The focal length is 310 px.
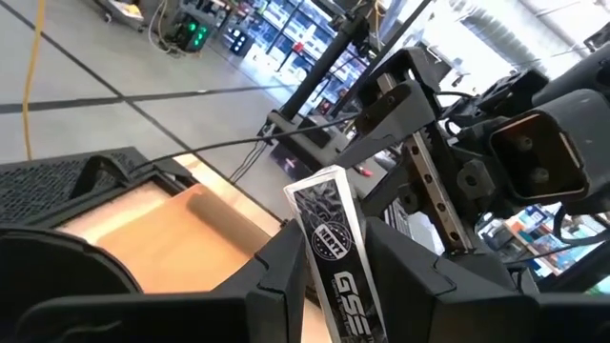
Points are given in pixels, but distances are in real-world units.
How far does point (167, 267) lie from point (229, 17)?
5.31 metres

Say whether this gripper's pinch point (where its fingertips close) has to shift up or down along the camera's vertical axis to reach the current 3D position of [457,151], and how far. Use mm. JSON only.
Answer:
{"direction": "up", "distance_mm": 34}

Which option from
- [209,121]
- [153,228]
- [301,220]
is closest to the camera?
[301,220]

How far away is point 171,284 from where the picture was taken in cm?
43.9

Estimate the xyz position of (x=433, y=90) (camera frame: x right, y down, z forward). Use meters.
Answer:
(0.076, -0.051, 0.187)

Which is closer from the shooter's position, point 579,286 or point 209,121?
point 579,286

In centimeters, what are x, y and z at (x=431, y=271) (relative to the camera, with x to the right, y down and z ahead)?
(2.7, 2.1, 6.6)

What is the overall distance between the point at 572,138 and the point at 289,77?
5.26 metres

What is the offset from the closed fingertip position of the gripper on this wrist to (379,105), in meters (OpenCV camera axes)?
(0.036, -0.064, 0.089)

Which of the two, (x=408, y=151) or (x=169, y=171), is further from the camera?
(x=169, y=171)

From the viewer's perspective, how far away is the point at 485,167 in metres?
0.18

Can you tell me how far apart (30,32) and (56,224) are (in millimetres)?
2822

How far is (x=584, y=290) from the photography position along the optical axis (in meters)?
0.53

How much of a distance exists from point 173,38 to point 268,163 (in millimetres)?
2296

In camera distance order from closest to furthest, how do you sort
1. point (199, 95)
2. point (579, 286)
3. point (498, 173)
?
1. point (498, 173)
2. point (579, 286)
3. point (199, 95)

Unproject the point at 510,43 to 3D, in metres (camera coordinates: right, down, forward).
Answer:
(2.428, -1.575, 3.655)

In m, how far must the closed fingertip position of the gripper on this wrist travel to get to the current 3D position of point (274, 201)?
2.64

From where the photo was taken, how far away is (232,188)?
75.1cm

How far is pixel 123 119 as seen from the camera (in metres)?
2.19

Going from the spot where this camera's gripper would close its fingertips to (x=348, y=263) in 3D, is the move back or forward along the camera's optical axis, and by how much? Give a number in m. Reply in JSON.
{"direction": "back", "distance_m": 0.018}

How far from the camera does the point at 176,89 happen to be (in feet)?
10.26

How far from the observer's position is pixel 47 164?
0.80 metres

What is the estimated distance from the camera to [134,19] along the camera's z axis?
356.9 centimetres

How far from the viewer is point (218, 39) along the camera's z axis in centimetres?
508.7

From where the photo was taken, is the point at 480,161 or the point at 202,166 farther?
the point at 202,166

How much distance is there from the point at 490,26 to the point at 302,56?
2611 millimetres

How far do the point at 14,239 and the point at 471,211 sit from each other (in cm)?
33.9
